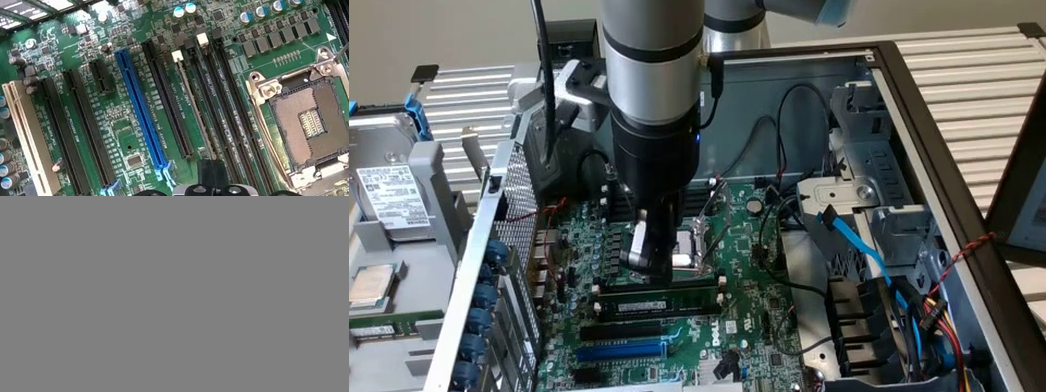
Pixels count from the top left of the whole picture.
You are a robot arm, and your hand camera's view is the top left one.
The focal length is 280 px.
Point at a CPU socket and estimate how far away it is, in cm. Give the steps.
Position in the image: (310, 122)
Edge pixels: (290, 72), (337, 186)
Size in the image = √((337 - 290)² + (186 - 72)²) = 123 px
Real size ≈ 8.9 cm
Distance from the camera = focal length × real size / size in the image = 280 × 8.9 / 123 = 20.3 cm
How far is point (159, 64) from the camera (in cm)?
20.6
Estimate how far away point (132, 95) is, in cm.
20.1
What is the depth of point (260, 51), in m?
0.211
